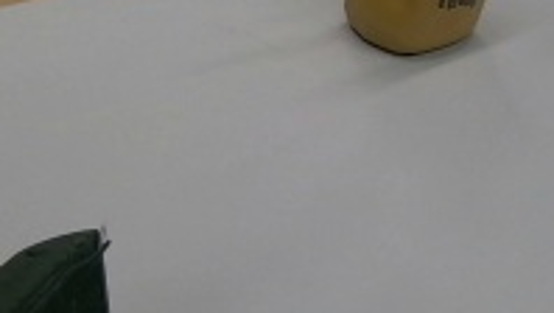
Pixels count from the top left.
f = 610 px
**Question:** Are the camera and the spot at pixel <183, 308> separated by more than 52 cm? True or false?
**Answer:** false

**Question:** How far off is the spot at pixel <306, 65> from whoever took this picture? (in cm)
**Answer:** about 35 cm

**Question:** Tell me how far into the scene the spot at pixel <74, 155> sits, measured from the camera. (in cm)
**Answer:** about 28 cm

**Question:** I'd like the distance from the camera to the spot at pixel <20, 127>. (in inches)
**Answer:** about 12 in

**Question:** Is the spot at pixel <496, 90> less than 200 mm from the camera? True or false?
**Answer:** false

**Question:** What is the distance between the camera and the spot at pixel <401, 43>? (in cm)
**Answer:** about 35 cm

